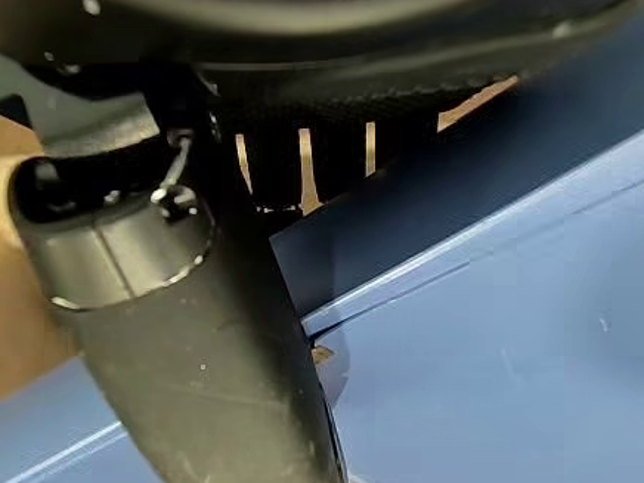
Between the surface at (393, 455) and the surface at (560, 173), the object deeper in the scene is the surface at (393, 455).
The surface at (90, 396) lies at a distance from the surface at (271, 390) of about 9 cm.
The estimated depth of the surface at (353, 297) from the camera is 10 cm.
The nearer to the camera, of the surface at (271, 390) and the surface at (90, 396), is the surface at (271, 390).
